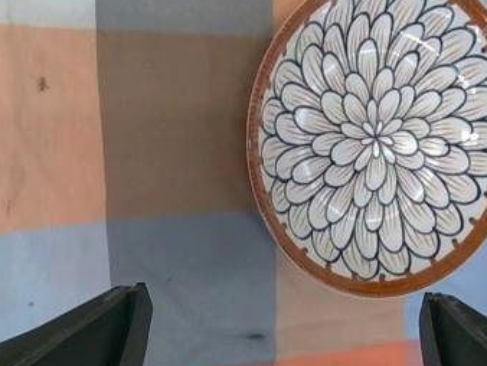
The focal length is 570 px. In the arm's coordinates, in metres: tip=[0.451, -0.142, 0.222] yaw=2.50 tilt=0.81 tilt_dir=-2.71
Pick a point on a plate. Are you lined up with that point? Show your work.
Plate: at (386, 130)
Where the gripper would land, going straight down: (140, 210)
Offset right in the picture ≈ 0.164 m
Offset up in the picture ≈ 0.046 m
Picture right, in the arm's axes = (cos(yaw), sin(yaw)) = (cos(2.50), sin(2.50)) = (-0.801, 0.598)
Picture up, in the arm's axes = (-sin(yaw), cos(yaw)) = (-0.598, -0.801)
Move = offset right * picture right + offset up * picture up = 0.164 * (-0.801, 0.598) + 0.046 * (-0.598, -0.801) = (-0.159, 0.061) m
Goal = tip + move = (0.451, -0.142) + (-0.159, 0.061) = (0.292, -0.081) m
Distance to move = sqrt((-0.159)^2 + 0.061^2) = 0.170 m
Lined up (within 0.02 m)? 0.170 >= 0.02, so no
